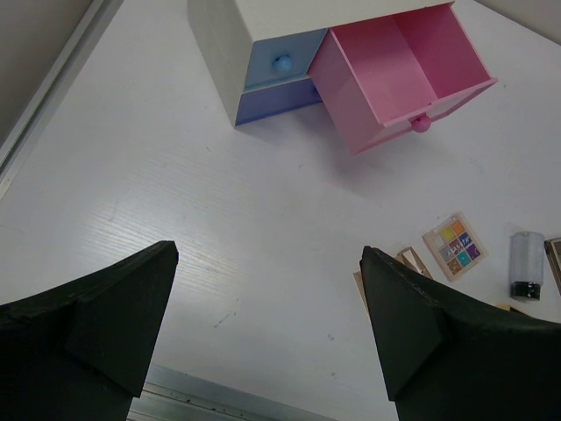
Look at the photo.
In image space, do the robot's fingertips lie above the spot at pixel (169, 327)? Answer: Yes
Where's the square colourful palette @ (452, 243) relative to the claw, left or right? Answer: Right
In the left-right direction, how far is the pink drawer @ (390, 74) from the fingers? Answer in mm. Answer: Right 131 millimetres
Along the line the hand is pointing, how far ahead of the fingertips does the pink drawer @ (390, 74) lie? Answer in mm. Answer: 295 millimetres
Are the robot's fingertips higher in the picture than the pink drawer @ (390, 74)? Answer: No
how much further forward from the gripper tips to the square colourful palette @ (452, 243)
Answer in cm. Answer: 18.5 centimetres
